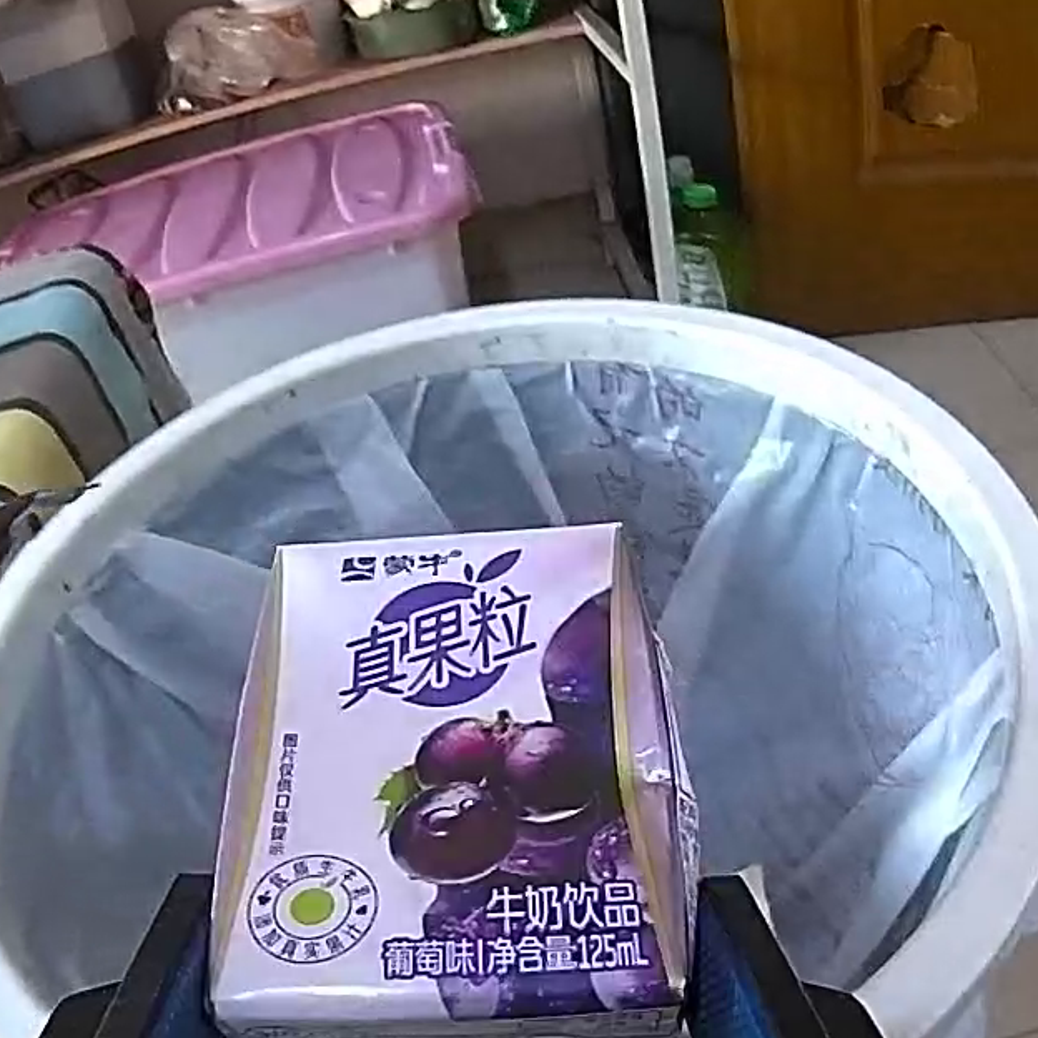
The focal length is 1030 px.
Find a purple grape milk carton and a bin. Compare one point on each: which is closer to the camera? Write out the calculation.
Purple grape milk carton: at (461, 817), depth ≈ 11.3 cm
Bin: at (859, 599), depth ≈ 24.8 cm
Comparison: 11.3 < 24.8
Closer: purple grape milk carton
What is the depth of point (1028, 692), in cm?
15.8
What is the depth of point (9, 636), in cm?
23.2
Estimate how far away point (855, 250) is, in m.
1.053
